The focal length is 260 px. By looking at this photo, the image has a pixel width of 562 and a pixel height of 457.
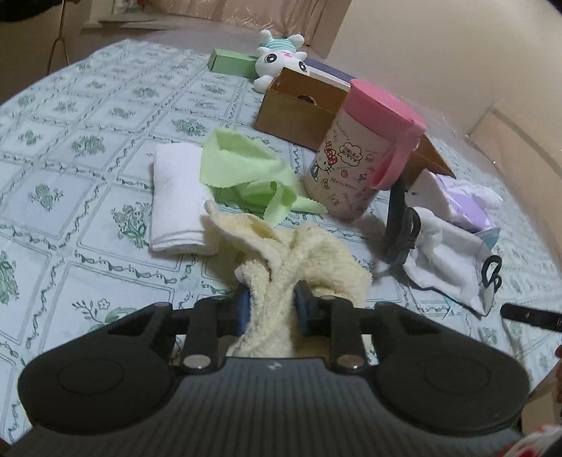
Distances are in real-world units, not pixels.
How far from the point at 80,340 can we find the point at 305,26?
219.6 centimetres

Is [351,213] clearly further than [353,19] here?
No

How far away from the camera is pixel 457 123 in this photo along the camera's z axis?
1.43 m

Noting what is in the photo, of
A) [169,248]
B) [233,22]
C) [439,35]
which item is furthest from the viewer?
[233,22]

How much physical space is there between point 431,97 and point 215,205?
5.725ft

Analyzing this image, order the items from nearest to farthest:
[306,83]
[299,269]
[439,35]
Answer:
[299,269], [306,83], [439,35]

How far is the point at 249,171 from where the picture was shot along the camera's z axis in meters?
0.26

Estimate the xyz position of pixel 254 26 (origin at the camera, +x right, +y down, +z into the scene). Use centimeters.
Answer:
(-15.4, -154.4, 164.7)

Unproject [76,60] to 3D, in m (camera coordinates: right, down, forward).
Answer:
(-1.230, -1.008, 1.042)

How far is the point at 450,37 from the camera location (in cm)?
101.9

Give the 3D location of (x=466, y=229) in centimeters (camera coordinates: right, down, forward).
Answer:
(25.5, 1.0, 27.8)

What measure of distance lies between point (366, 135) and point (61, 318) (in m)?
0.29

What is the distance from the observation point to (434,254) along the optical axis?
24.6cm

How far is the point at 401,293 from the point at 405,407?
0.714ft

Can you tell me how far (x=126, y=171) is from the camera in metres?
0.22

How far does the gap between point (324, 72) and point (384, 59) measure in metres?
0.94

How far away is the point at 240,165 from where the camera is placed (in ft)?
0.88

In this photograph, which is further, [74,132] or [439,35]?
[439,35]

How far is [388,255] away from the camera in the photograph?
244 millimetres

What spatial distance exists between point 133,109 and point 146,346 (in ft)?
1.14

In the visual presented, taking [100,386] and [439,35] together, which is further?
[439,35]

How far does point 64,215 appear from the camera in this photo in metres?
0.17

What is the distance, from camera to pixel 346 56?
1.21m
